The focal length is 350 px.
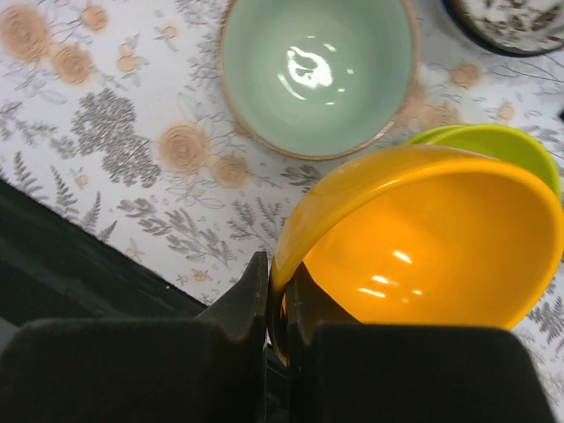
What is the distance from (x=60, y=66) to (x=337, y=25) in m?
0.214

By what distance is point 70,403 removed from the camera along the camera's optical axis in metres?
0.030

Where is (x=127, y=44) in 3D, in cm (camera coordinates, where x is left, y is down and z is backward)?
(11.8, -13.1, -26.2)

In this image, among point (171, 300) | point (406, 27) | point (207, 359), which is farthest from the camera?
point (171, 300)

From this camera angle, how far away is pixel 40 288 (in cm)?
31.2

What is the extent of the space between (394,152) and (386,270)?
72mm

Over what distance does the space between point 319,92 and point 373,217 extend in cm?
12.1

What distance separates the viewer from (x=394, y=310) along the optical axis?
0.169 m

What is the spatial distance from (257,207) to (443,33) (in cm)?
19.4

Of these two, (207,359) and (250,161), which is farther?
(250,161)

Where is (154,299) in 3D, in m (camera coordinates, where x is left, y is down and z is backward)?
(0.116, 0.076, -0.313)

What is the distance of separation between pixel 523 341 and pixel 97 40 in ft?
1.457

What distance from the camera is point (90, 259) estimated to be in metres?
0.305

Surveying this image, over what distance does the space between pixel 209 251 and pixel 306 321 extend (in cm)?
23.5

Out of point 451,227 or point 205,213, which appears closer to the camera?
point 451,227

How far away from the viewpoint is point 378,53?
0.722ft

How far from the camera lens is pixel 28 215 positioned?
29.5 centimetres

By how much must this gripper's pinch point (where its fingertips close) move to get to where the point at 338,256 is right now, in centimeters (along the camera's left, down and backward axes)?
(-2.8, 0.1, -1.7)

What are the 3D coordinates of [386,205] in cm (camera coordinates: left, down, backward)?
(-4.8, -0.4, -16.0)

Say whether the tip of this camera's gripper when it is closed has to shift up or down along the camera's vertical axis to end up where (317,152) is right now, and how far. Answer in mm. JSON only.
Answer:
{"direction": "up", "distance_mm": 59}

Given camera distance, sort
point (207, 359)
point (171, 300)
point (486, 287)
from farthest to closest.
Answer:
point (171, 300) > point (486, 287) > point (207, 359)

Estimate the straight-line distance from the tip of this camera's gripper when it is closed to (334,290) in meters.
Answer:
0.036

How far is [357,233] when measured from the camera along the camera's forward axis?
6.47 inches

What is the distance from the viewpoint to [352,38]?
0.226m

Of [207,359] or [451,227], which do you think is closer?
[207,359]

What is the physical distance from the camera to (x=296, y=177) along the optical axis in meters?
0.284

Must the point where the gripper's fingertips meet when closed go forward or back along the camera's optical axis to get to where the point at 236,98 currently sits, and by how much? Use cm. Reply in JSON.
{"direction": "forward", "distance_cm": 6.5}
